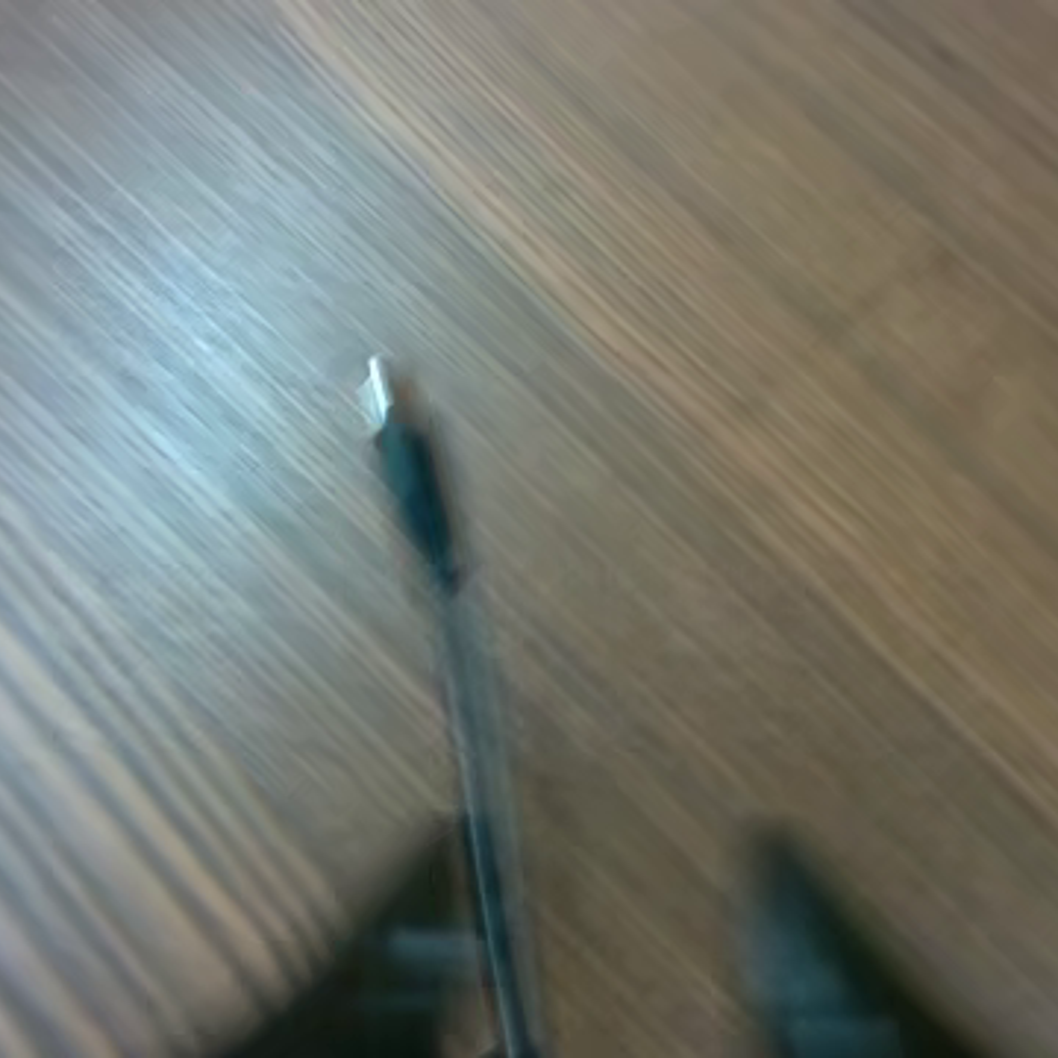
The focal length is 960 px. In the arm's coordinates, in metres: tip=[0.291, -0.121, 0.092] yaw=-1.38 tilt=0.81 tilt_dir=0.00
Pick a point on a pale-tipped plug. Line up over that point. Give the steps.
Pale-tipped plug: at (386, 398)
Where the gripper would land: (510, 863)
Error right in the image: about -0.033 m
Error up in the image: about 0.101 m
Image right, in the arm's axes = (cos(yaw), sin(yaw)) = (cos(-1.38), sin(-1.38)) = (0.190, -0.982)
Image up, in the arm's axes = (-sin(yaw), cos(yaw)) = (0.982, 0.190)
Move = error right * image right + error up * image up = -0.033 * (0.190, -0.982) + 0.101 * (0.982, 0.190) = (0.093, 0.052) m
New position = tip + move = (0.291, -0.121) + (0.093, 0.052) = (0.384, -0.069) m
Length of the move = sqrt(0.093^2 + 0.052^2) = 0.107 m
Already lined up (within 0.02 m)? 0.107 >= 0.02, so no
